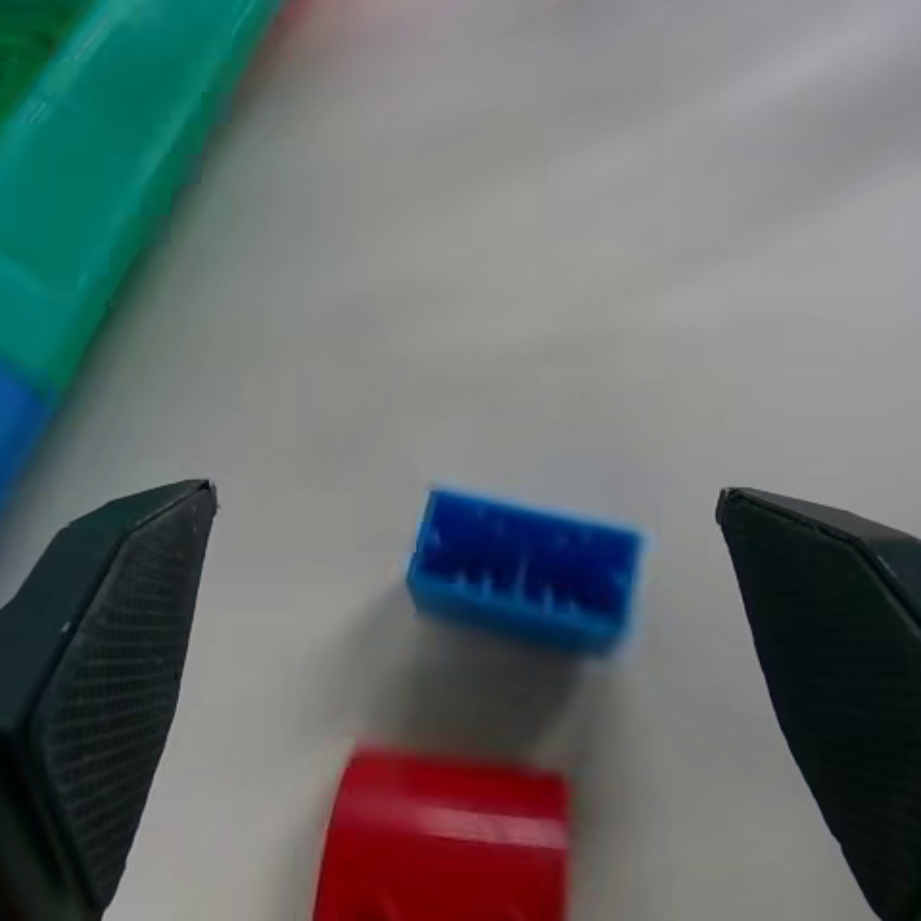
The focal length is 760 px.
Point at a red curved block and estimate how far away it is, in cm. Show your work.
Pixel: (430, 839)
Edges: (327, 835), (568, 835)
Size in pixels = 568 − 327 = 241 px
True size ≈ 3.3 cm
Distance from the camera = focal length × true size ÷ size in pixels = 760 × 3.3 ÷ 241 = 10.4 cm
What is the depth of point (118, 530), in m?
0.076
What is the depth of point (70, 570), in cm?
7.0
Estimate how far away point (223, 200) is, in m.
0.187
